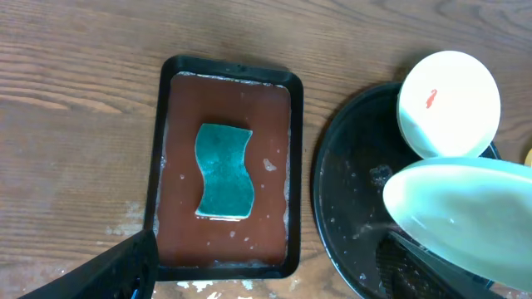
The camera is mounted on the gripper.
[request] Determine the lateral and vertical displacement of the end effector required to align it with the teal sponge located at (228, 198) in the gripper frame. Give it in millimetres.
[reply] 50 millimeters to the left, then 132 millimeters down.
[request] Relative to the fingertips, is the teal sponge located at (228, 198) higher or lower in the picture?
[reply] Higher.
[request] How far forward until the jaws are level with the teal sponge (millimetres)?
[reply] Approx. 206 millimeters.
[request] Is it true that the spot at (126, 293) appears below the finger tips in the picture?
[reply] Yes.
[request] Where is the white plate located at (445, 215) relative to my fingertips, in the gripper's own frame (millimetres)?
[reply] 215 millimeters to the right, then 141 millimeters down, then 185 millimeters forward.
